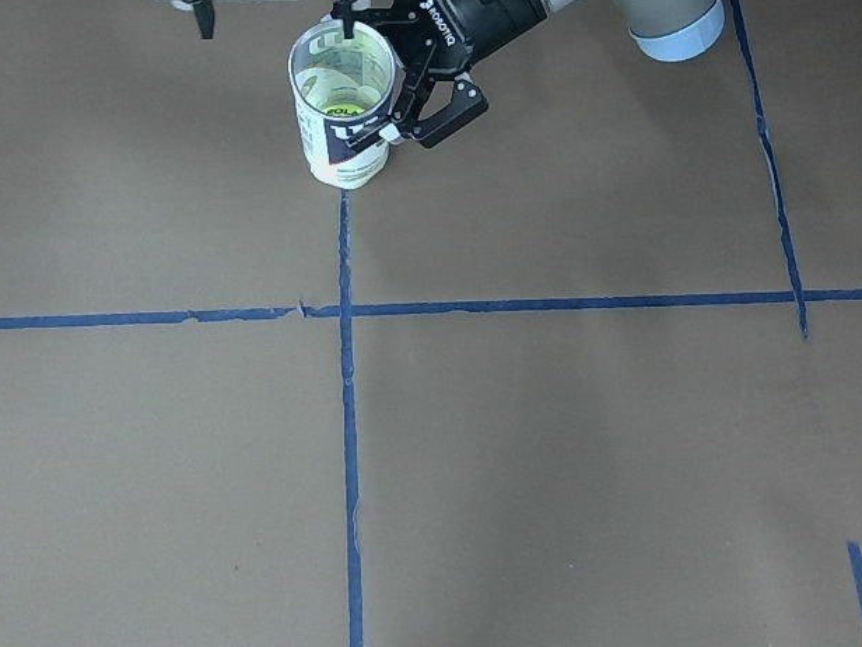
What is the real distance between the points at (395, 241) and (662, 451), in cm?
28.7
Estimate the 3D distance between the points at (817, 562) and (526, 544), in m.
0.229
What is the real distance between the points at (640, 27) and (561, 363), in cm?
28.7
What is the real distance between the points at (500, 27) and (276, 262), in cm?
30.2
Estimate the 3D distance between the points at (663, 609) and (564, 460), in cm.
13.3
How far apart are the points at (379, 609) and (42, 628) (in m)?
0.253
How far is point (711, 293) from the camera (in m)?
0.854
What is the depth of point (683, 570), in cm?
75.9
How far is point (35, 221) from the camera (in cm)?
85.1
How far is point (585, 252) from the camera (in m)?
0.870
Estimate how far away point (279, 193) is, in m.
0.877
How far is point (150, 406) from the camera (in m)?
0.791
